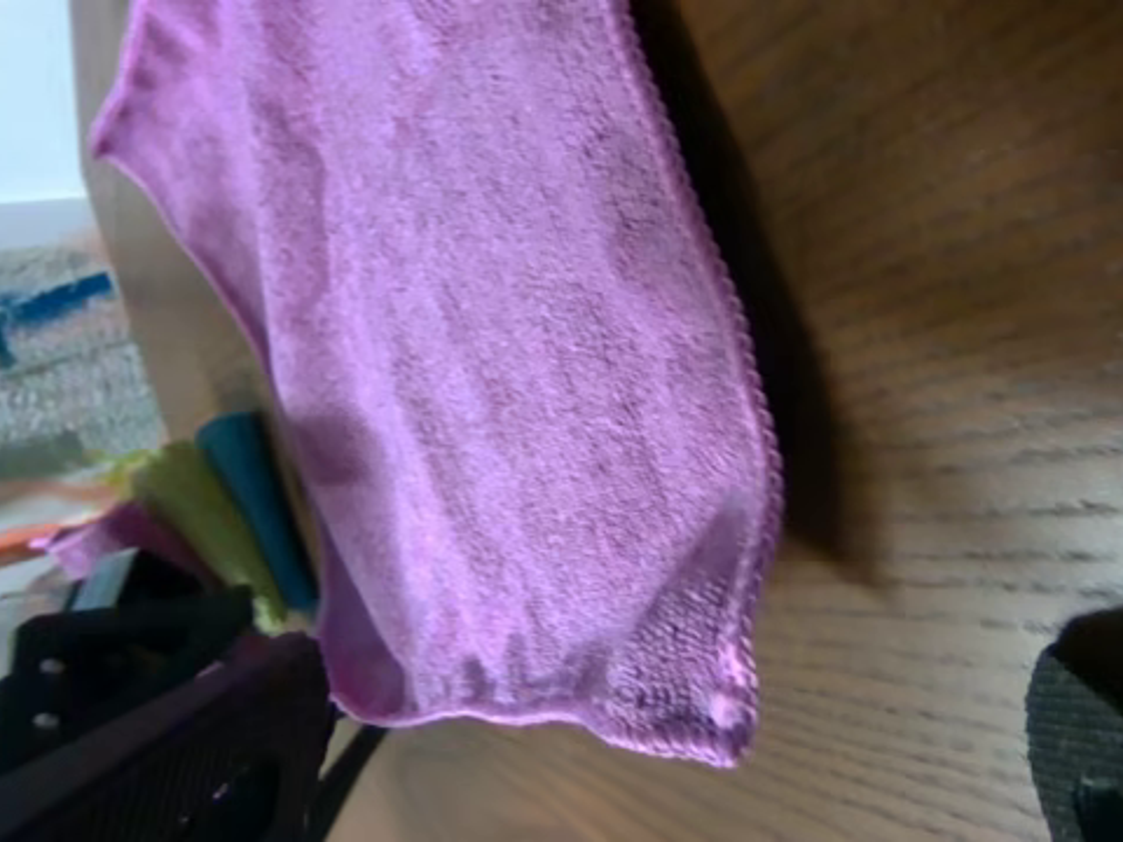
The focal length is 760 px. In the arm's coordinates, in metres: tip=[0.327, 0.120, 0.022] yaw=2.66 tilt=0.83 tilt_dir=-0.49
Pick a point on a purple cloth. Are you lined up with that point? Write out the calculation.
Purple cloth: pixel (403, 160)
Going straight down, the gripper lands at: (741, 650)
Offset right in the image: about -0.140 m
Offset up in the image: about 0.051 m
Image right, in the arm's axes = (cos(yaw), sin(yaw)) = (cos(2.66), sin(2.66)) = (-0.886, 0.463)
Image up, in the arm's axes = (-sin(yaw), cos(yaw)) = (-0.463, -0.886)
Move = offset right * image right + offset up * image up = -0.140 * (-0.886, 0.463) + 0.051 * (-0.463, -0.886) = (0.100, -0.110) m
Target = tip + move = (0.327, 0.120) + (0.100, -0.110) = (0.427, 0.010) m
Length of the move = sqrt(0.100^2 + (-0.110)^2) = 0.149 m
Lined up (within 0.02 m)? 0.149 >= 0.02, so no
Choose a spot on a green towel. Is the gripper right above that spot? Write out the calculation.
Green towel: pixel (183, 499)
Going straight down, the gripper lands at: (741, 650)
Offset right in the image: about -0.380 m
Offset up in the image: about -0.136 m, ignoring height (the point only appears above the landing spot because of the viewpoint)
Image right, in the arm's axes = (cos(yaw), sin(yaw)) = (cos(2.66), sin(2.66)) = (-0.886, 0.463)
Image up, in the arm's axes = (-sin(yaw), cos(yaw)) = (-0.463, -0.886)
Move = offset right * image right + offset up * image up = -0.380 * (-0.886, 0.463) + (-0.136) * (-0.463, -0.886) = (0.400, -0.055) m
Target = tip + move = (0.327, 0.120) + (0.400, -0.055) = (0.727, 0.065) m
Length of the move = sqrt(0.400^2 + (-0.055)^2) = 0.404 m
Lined up (within 0.02 m)? 0.404 >= 0.02, so no
